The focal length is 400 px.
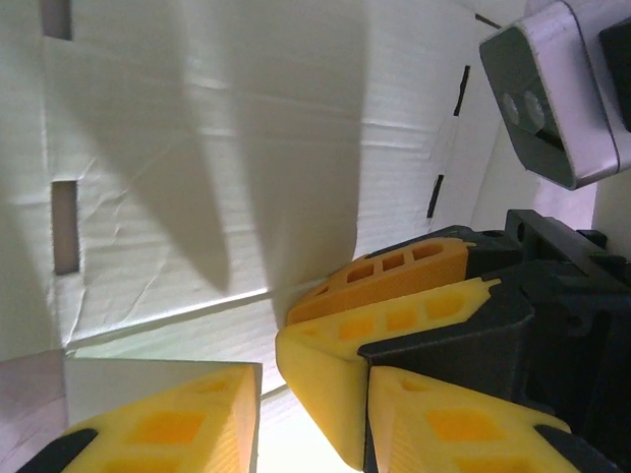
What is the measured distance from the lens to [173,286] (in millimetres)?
101

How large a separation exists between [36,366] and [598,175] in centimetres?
13.0

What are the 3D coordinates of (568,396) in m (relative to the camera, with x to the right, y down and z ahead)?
(0.060, 0.038, 0.095)

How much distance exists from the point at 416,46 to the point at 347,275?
3.36 inches

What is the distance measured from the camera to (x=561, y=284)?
9.1 centimetres

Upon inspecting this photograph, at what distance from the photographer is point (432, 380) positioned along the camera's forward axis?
8.0 cm

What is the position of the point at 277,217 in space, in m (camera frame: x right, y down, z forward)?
(-0.011, -0.006, 0.119)

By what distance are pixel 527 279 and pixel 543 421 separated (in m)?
0.041

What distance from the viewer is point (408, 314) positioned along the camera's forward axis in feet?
0.335

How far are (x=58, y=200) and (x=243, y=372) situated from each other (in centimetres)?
5.1

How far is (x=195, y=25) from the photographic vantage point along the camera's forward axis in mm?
86

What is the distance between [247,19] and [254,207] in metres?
0.047

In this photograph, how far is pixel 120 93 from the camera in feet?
0.261

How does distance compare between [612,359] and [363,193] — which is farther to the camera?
[363,193]

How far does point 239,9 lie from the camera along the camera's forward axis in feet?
0.302

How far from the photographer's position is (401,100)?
0.475 ft

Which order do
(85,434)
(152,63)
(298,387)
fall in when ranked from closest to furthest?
1. (85,434)
2. (152,63)
3. (298,387)

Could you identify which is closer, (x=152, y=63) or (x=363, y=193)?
(x=152, y=63)

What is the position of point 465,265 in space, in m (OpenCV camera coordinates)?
(0.045, 0.009, 0.121)

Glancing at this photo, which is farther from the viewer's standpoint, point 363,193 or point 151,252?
point 363,193

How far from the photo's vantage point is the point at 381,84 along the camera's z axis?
0.135m

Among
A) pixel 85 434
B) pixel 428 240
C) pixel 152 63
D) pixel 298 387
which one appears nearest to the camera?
pixel 85 434

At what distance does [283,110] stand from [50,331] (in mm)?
77
